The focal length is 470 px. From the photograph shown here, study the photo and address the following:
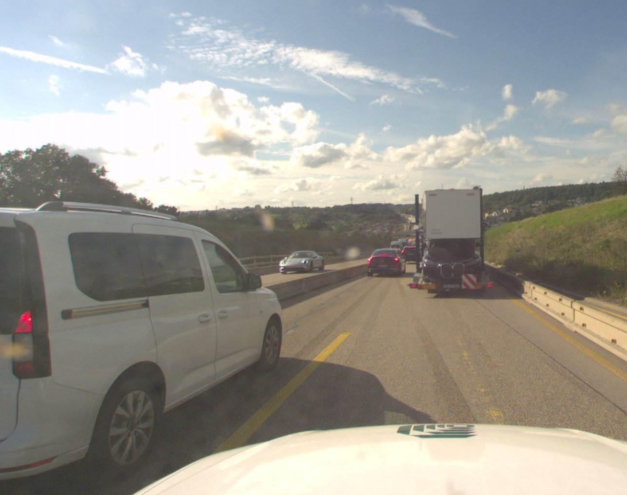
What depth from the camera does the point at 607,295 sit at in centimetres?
1096

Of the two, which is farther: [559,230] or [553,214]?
[553,214]

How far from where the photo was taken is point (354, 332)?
8.67 metres

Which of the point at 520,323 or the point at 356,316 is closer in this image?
the point at 520,323

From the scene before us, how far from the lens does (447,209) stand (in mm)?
14045

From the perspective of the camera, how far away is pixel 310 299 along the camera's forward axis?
14470mm

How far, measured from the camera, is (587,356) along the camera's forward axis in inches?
224

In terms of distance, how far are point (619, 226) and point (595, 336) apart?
96.1 ft

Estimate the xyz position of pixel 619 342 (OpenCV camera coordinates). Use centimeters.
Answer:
(413, 129, 565)

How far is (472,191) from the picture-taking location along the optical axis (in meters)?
13.7

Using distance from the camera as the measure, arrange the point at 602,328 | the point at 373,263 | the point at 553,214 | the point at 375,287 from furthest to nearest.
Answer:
the point at 553,214 → the point at 373,263 → the point at 375,287 → the point at 602,328

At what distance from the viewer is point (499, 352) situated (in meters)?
6.32

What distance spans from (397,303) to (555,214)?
5746 cm

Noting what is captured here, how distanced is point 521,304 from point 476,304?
1.17 metres

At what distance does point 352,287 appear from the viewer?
61.0 ft

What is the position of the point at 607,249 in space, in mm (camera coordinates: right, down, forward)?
(12447, 82, 17826)

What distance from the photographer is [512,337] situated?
7.27 metres

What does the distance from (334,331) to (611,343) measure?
477cm

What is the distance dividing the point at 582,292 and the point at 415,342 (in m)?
7.86

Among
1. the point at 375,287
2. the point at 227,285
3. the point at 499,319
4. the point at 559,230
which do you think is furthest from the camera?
the point at 559,230

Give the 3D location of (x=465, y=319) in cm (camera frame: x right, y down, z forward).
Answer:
(317, 149, 936)

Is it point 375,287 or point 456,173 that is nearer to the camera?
point 456,173

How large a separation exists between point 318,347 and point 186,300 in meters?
3.44
